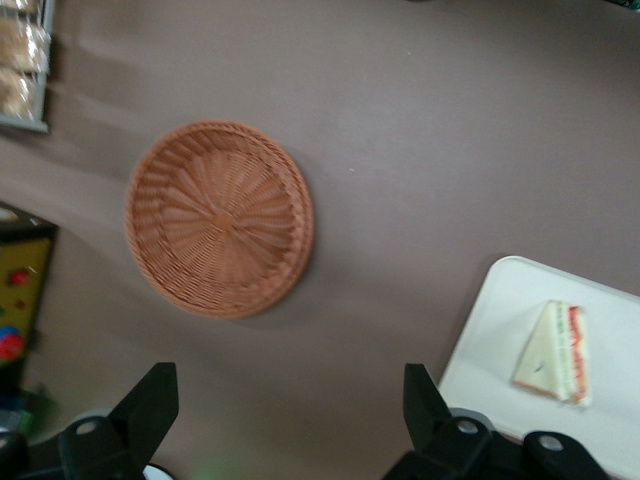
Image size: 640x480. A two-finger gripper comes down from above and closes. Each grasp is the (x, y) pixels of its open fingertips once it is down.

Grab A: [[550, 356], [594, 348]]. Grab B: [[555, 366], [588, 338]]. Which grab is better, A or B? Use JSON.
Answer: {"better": "A", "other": "slips"}

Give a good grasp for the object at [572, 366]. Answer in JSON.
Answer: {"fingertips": [[552, 363], [592, 359]]}

